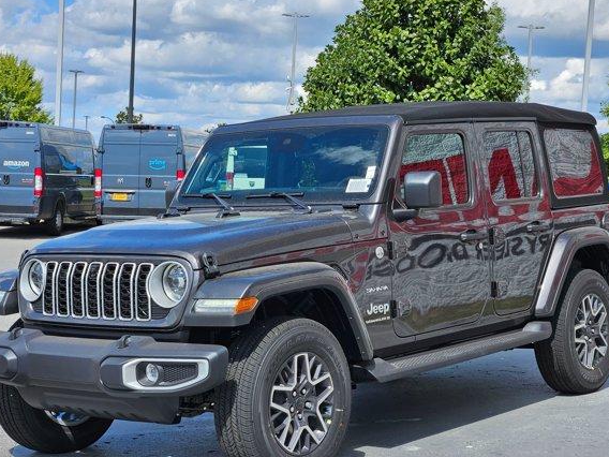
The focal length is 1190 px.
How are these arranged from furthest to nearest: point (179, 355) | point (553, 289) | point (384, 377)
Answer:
point (553, 289), point (384, 377), point (179, 355)

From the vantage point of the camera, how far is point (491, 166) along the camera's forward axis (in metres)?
7.38

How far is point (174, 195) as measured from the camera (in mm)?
7314

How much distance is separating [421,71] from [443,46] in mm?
618

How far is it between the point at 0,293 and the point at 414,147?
7.98 feet

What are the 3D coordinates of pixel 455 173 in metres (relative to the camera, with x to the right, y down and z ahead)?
(0.89, -0.33, 7.07)

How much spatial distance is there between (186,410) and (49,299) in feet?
2.89

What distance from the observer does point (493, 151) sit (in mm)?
7445

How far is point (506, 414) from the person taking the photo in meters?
7.41

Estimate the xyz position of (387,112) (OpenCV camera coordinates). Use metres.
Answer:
(0.48, -0.67, 6.90)

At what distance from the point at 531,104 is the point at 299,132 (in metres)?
1.88

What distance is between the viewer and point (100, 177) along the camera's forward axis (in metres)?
24.4

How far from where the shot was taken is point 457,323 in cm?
688

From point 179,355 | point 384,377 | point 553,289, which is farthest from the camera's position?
point 553,289

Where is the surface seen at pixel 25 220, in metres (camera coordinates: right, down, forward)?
(-5.59, -0.16, 23.88)

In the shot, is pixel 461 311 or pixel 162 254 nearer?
pixel 162 254

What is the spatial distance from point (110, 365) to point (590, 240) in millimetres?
3863

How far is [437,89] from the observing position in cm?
1858

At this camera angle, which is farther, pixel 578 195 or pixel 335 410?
pixel 578 195

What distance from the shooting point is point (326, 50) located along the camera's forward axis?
21235 mm

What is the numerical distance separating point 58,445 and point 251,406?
61.2 inches

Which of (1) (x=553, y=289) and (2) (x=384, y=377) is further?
(1) (x=553, y=289)

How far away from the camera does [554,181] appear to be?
7900mm
